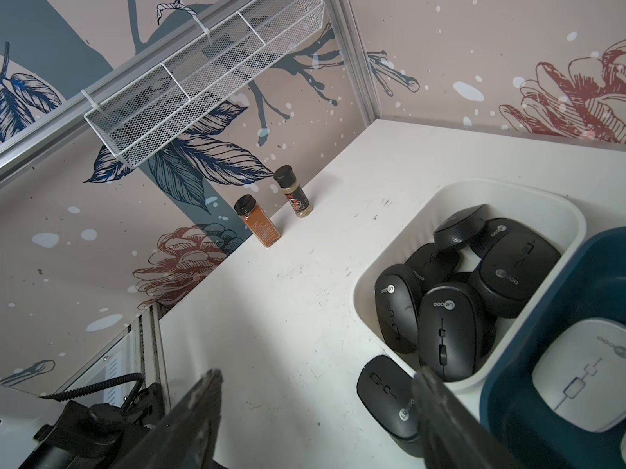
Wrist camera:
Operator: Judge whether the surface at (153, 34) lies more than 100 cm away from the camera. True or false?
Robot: False.
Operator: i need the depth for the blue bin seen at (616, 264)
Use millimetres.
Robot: Approx. 253 mm.
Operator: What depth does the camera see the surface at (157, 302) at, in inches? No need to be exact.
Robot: Approx. 25 in.
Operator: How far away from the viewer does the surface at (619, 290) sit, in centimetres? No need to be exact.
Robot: Approx. 26 cm.
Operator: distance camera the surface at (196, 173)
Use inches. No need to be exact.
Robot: Approx. 23 in.
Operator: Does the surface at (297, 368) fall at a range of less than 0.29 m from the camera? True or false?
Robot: False.
